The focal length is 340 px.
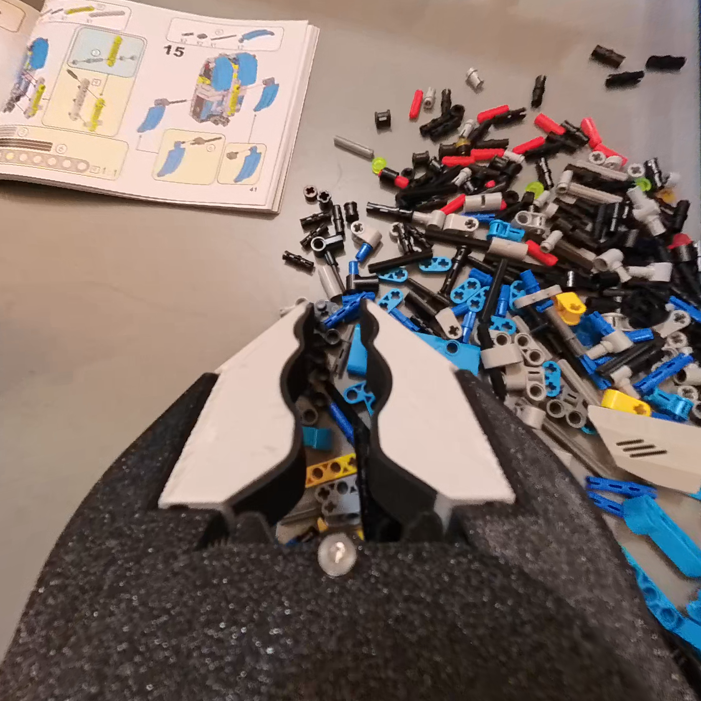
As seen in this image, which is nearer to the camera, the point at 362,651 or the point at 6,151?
the point at 362,651

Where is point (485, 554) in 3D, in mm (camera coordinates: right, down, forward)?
(20, 31, 53)

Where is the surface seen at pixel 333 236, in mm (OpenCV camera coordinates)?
(-9, -57, 164)

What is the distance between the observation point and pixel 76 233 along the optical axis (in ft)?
0.60

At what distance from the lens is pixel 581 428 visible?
0.14 m

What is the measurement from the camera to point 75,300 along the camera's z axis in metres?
0.17

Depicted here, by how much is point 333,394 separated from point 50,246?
7.11 inches

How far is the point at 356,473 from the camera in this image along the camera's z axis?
0.14 metres

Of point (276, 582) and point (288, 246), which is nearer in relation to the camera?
point (276, 582)

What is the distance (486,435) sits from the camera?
77 millimetres

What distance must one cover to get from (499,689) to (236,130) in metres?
0.23

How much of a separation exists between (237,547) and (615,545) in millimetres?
62

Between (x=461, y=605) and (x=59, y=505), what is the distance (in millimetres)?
189

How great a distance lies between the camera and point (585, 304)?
156mm

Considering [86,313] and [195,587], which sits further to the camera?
[86,313]

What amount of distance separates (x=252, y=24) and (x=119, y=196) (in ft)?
0.44

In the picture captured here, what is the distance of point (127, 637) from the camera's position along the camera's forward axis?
4.4cm

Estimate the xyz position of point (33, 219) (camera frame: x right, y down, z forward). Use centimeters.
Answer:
(-18.2, -7.6, 18.5)

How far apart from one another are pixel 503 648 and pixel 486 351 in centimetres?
11.2

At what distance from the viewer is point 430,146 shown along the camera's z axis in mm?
178

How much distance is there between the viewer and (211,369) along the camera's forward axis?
0.16 m
